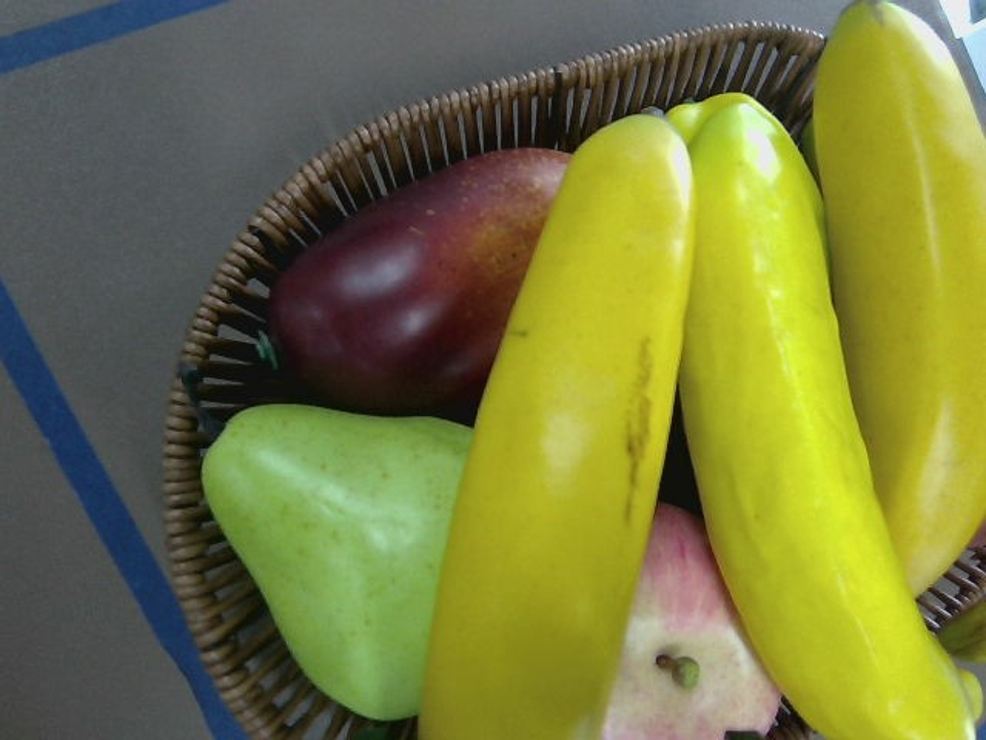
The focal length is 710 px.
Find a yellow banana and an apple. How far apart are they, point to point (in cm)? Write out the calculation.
Yellow banana: at (552, 515), depth ≈ 14.0 cm
Apple: at (694, 682), depth ≈ 17.7 cm
Offset in the image plane ≈ 6.2 cm
Depth offset = 17.7 - 14.0 = 3.7 cm
Distance = sqrt(offset in the image plane^2 + depth offset^2) = sqrt(6.2^2 + 3.7^2) = 7.2 cm
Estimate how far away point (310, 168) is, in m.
0.195
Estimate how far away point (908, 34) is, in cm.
19.5
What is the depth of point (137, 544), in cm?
21.4
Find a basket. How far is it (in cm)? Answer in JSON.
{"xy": [549, 107], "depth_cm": 22.4}
